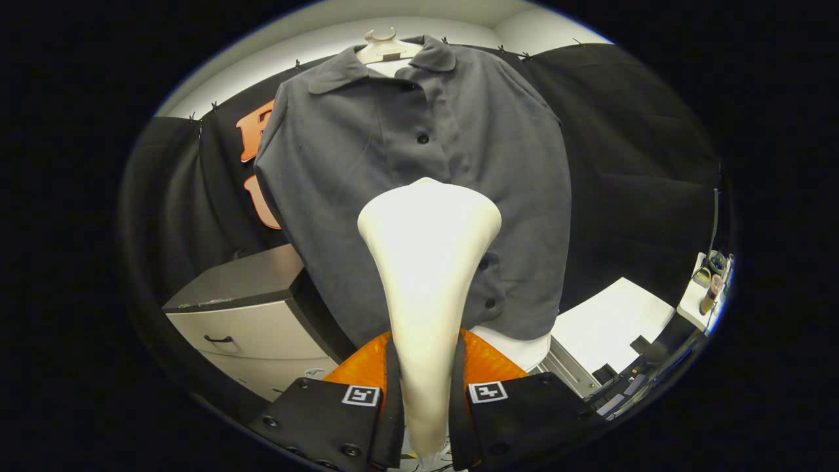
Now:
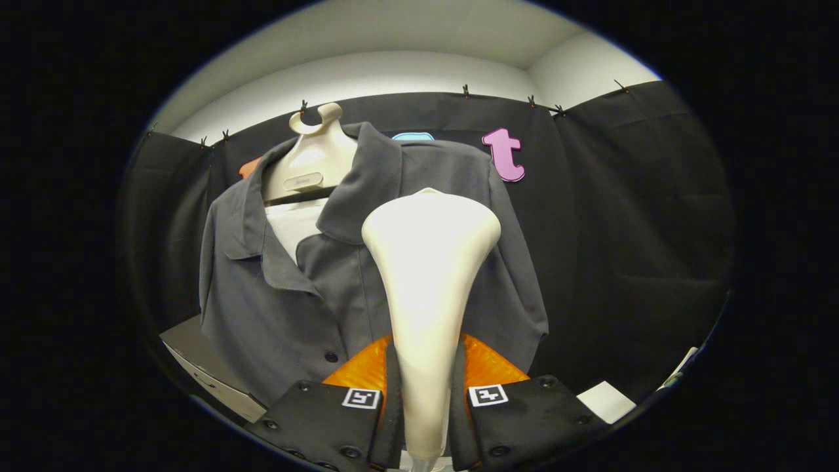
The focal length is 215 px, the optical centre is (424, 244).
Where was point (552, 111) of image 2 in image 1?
[520, 56]
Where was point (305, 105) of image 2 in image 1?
[298, 63]
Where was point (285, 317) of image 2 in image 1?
[384, 120]
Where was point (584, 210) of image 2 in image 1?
[561, 129]
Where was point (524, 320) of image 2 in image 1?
[548, 117]
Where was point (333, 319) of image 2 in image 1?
[430, 114]
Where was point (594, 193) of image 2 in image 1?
[567, 115]
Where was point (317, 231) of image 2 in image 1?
[410, 71]
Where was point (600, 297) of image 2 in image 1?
[591, 201]
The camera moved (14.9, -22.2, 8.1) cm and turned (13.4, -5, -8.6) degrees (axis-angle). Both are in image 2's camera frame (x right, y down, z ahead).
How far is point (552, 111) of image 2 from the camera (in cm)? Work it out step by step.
Match in image 1: (520, 56)
Lens distortion: too large to triangulate
Estimated depth ≈ 90.8 cm
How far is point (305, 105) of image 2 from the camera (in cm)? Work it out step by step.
Match in image 1: (298, 63)
Lens distortion: too large to triangulate
Estimated depth ≈ 77.2 cm
